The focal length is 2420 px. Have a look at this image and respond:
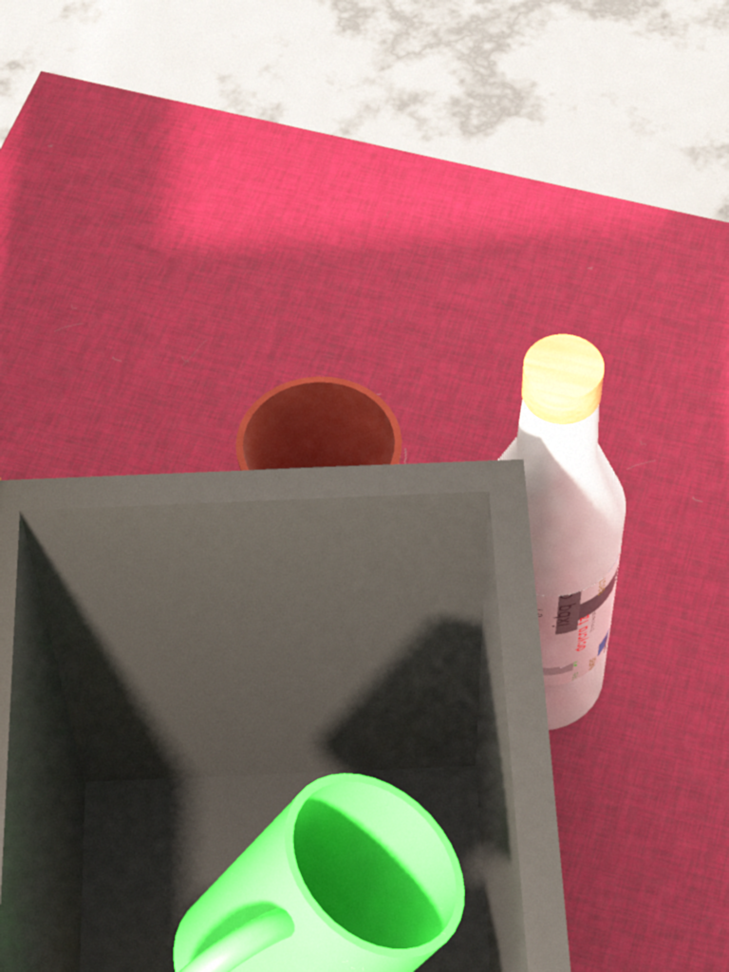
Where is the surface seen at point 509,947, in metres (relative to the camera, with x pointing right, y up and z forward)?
(0.053, -0.168, 0.879)

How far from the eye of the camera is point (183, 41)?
233.1cm

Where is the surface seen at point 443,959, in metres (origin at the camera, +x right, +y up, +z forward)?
(0.033, -0.199, 1.018)

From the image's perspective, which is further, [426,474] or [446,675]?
[446,675]

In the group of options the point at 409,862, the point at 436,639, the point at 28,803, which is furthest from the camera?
the point at 436,639

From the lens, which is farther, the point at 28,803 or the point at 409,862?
the point at 28,803

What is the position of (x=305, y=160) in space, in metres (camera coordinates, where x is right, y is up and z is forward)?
(-0.031, 0.171, 1.274)

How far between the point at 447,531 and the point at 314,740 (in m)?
0.171

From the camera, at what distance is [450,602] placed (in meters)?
0.953

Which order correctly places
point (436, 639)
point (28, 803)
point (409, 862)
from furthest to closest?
point (436, 639), point (28, 803), point (409, 862)

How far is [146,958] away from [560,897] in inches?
10.99

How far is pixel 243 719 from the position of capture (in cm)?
102.5

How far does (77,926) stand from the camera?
1015mm

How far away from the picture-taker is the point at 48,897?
0.926m

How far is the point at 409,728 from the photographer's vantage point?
1.038 m

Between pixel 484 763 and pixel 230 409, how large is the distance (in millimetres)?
268

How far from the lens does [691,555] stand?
1132 millimetres

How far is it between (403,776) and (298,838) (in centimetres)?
24.2

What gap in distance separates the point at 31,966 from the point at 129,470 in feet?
1.132

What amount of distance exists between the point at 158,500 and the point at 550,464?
155 millimetres

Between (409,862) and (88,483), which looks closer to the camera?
(409,862)

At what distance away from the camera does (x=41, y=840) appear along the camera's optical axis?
2.987 ft

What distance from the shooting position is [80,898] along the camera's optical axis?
3.378 feet
